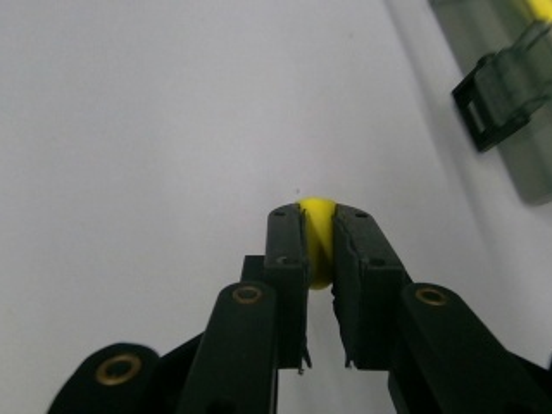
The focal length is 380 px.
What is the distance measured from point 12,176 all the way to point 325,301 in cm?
12.5

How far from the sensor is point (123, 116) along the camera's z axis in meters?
0.148

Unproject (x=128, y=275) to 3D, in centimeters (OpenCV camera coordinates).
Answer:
(-5.2, 2.4, 13.2)

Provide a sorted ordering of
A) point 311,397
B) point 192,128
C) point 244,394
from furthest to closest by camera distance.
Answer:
point 192,128 → point 311,397 → point 244,394

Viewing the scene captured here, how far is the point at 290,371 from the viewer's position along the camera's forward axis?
124 millimetres

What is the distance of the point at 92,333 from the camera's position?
5.00 inches

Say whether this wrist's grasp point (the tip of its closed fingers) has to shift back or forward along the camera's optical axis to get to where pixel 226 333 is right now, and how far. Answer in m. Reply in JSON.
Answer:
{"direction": "back", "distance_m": 0.055}

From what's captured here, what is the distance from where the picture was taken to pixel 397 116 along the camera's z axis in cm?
14.8

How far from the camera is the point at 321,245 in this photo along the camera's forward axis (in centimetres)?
9.0

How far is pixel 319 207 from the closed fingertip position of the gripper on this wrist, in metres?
0.020

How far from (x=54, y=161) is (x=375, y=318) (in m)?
0.133

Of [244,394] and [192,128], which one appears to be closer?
[244,394]

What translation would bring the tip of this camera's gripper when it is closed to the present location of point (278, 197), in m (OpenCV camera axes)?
(-0.009, -0.012, 0.027)

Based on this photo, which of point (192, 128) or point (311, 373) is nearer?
point (311, 373)

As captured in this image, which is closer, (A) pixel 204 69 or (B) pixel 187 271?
(B) pixel 187 271

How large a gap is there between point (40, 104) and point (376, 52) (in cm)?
13.9

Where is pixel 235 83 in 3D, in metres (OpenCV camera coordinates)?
(-0.016, -0.050, 0.152)

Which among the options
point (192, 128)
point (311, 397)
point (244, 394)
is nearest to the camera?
point (244, 394)

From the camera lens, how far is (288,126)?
0.147 m

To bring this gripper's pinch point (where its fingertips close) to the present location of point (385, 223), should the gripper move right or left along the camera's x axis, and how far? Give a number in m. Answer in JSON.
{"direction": "right", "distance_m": 0.030}

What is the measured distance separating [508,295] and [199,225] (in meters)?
0.112

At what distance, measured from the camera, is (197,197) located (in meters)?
0.139

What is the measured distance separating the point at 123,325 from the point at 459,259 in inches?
4.73

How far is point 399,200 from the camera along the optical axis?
13.9 centimetres

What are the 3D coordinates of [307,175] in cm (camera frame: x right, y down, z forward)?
(1.2, -1.2, 14.2)

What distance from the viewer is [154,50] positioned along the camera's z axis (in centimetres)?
15.6
